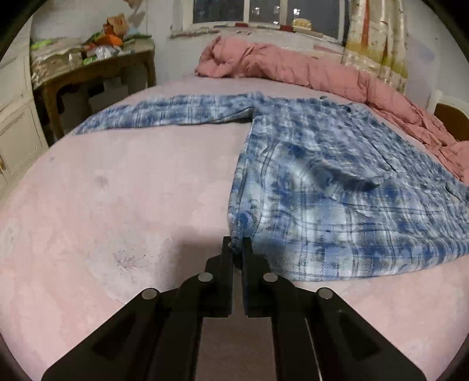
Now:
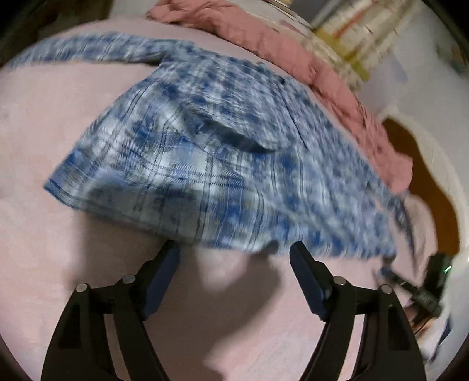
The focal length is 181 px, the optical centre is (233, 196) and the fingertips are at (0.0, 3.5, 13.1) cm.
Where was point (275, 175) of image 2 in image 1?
[385, 206]
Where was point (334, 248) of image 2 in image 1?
[440, 256]
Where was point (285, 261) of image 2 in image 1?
[410, 275]
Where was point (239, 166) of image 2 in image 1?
[360, 206]
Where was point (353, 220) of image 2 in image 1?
[445, 226]
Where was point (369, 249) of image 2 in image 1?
[463, 248]
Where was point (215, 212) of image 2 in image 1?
[364, 253]
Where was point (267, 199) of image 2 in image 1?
[391, 228]
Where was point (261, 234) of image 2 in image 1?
[397, 259]
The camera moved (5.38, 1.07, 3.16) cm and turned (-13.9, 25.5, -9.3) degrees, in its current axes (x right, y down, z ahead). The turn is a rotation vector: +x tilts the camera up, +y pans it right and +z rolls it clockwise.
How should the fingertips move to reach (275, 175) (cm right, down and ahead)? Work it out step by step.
Same point in image 1: (385, 206)
Lens distortion: too large to triangulate
Depth ≈ 20.2 cm
Right of the camera = (x - centre x) × depth / focal length = (275 - 233) × 20.2 / 181 = 4.7 cm
Down from the camera = (y - centre y) × depth / focal length = (175 - 196) × 20.2 / 181 = -2.3 cm
Offset = (right, down, depth) - fingertips = (4.7, -2.3, 20.2) - (0.0, 3.5, 13.1) = (4.7, -5.8, 7.1) cm
Between the fingers? no
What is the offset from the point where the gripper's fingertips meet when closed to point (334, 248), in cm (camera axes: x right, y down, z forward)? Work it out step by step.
Same point in image 1: (440, 256)
Lens distortion: too large to triangulate
Depth ≈ 17.8 cm
Right of the camera ≈ 11.7 cm
Down from the camera ≈ 6.1 cm
Offset = (right, down, depth) - fingertips = (11.7, 6.1, 17.8) - (0.0, 3.5, 13.1) = (11.7, 2.6, 4.7) cm
Between the fingers? no
